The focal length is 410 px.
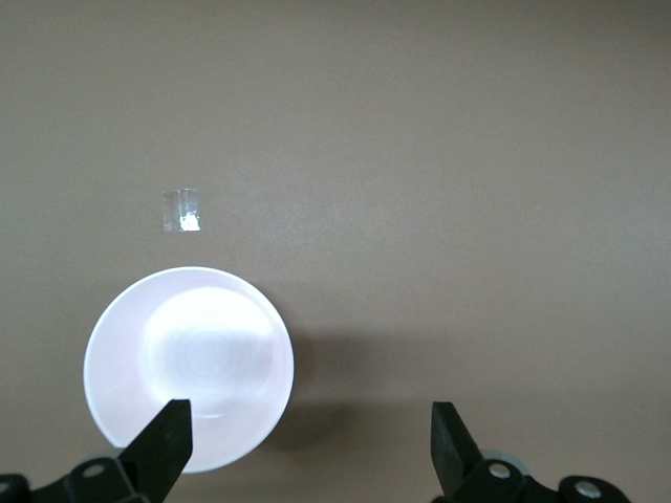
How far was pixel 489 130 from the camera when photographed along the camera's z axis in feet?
1.012

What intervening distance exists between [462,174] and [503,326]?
0.117 m

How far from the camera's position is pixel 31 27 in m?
0.282

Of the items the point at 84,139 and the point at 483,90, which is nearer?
the point at 84,139

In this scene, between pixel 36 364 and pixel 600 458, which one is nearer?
pixel 36 364

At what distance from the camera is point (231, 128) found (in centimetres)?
29.1

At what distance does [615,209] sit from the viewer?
314 millimetres

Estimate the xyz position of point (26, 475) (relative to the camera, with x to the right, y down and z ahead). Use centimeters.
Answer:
(-20.5, 14.4, 26.6)

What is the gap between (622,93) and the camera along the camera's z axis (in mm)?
321

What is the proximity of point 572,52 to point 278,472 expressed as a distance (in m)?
0.387

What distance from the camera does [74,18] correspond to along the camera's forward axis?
0.285 meters

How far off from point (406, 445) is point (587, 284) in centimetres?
18.3

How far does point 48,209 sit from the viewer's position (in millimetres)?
276

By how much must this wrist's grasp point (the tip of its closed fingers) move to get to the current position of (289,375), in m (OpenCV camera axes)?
(-0.019, 0.011, 0.083)

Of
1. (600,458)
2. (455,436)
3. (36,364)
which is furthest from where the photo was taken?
(600,458)

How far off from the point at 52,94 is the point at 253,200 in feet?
0.515

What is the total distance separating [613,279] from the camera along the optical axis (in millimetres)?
311

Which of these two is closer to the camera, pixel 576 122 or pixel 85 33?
pixel 85 33

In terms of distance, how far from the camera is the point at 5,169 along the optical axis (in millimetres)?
275

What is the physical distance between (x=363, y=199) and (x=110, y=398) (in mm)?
208

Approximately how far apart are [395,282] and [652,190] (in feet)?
0.721

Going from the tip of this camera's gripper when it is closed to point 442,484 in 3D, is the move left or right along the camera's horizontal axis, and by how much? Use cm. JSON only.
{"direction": "right", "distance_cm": 4.4}

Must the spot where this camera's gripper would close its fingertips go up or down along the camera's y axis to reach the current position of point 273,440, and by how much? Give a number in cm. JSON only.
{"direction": "down", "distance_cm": 6.6}

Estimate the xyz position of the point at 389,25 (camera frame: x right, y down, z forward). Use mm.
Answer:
(38, -175, 306)

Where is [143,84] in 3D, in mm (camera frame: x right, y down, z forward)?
(-139, -122, 287)

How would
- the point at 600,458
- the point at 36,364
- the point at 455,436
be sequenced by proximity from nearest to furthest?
1. the point at 455,436
2. the point at 36,364
3. the point at 600,458

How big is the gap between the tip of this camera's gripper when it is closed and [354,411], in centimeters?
13.4
